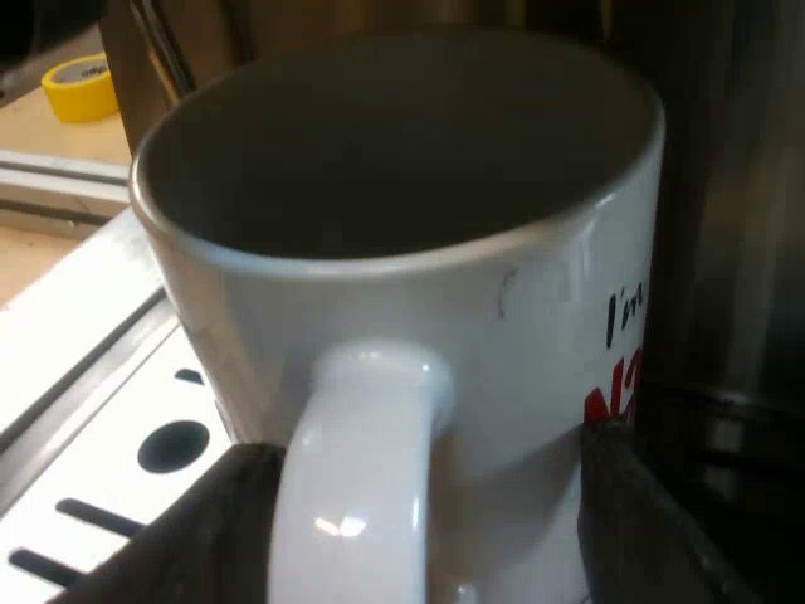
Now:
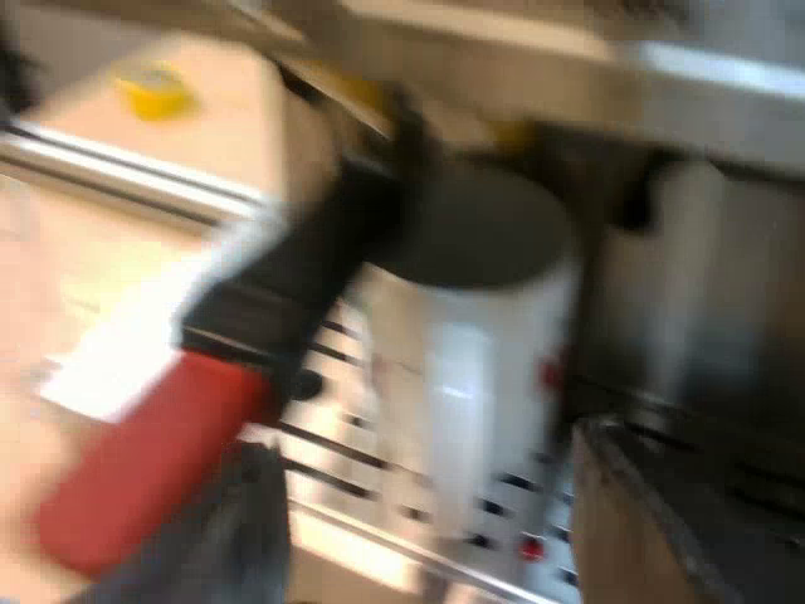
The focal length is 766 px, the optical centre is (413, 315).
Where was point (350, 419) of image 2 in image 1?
hidden
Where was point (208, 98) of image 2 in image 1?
hidden
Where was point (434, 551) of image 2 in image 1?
out of view
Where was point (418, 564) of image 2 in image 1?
out of view
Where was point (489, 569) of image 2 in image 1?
out of view
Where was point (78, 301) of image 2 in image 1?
out of view
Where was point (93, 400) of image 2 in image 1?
out of view
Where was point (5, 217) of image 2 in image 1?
out of view
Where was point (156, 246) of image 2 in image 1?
[49, 264]
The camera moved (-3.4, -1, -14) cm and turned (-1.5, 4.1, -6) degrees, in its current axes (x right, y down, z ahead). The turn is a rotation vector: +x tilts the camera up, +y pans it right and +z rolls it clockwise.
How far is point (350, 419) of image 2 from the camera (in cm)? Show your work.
In image 1: hidden, so can't triangulate
Estimated depth ≈ 33.2 cm
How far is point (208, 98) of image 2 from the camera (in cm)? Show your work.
In image 1: hidden, so can't triangulate
Estimated depth ≈ 68.0 cm
